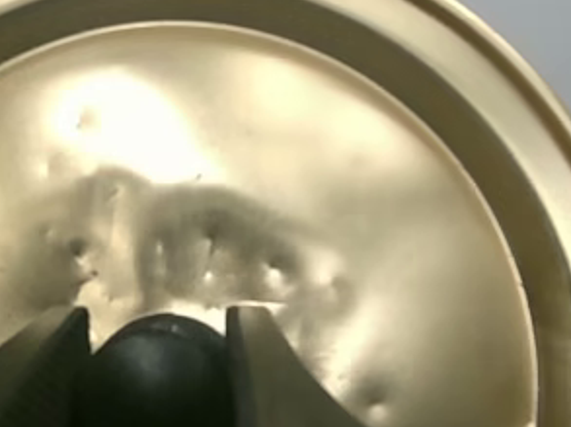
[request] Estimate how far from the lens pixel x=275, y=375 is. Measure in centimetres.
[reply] The camera is 9.7 centimetres from pixel x=275, y=375.
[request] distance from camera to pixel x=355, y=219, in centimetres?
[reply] It's about 14.6 centimetres away.
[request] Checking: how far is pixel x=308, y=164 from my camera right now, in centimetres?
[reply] It's about 14.6 centimetres away.
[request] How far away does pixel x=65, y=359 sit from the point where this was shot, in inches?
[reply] Estimated at 4.4 inches.
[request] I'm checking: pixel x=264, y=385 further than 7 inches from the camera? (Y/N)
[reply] N
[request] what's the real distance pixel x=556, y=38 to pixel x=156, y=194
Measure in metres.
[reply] The distance is about 0.150 metres.
